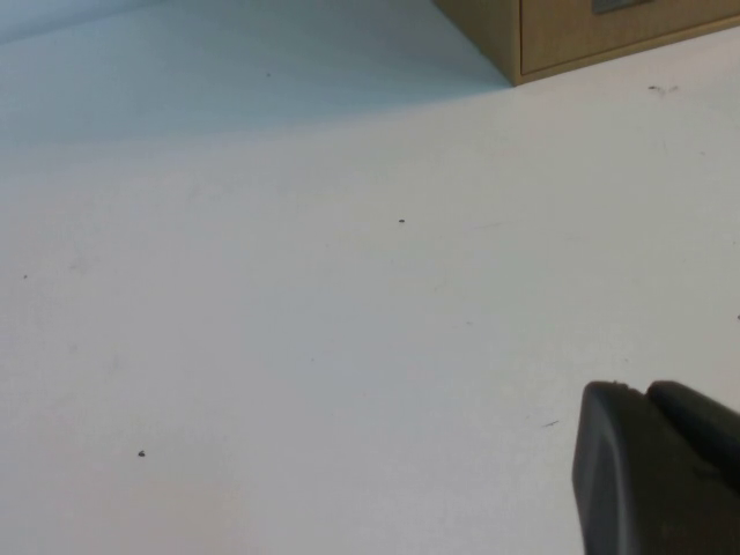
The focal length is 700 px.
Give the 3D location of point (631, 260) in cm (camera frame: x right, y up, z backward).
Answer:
(11.6, 1.1, -31.8)

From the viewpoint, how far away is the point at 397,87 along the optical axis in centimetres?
47.7

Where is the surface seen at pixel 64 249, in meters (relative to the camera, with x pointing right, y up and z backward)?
(-0.177, 0.020, -0.407)

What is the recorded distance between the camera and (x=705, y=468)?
9.0cm

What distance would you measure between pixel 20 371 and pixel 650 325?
286 mm

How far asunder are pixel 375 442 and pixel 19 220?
0.295 m

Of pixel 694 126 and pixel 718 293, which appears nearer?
pixel 718 293

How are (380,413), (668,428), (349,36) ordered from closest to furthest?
(668,428) < (380,413) < (349,36)

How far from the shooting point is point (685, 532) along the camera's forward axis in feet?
0.248

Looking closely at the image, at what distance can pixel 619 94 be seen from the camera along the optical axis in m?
0.419

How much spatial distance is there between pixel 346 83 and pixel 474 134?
123mm

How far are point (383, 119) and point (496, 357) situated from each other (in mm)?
213

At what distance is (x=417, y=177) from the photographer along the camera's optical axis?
39.6cm

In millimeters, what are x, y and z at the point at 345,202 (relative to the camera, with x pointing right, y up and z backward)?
(-15, 45, -391)

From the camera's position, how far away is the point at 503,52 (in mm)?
452

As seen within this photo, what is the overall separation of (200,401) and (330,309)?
0.235 feet

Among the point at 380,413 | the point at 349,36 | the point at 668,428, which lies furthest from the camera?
the point at 349,36

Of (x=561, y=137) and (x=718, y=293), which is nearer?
(x=718, y=293)

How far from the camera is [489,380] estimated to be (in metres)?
0.283

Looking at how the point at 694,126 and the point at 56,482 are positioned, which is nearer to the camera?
the point at 56,482

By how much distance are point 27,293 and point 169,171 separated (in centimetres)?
11.7

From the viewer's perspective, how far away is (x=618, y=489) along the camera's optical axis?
89mm

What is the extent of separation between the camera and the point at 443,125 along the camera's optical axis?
1.412ft
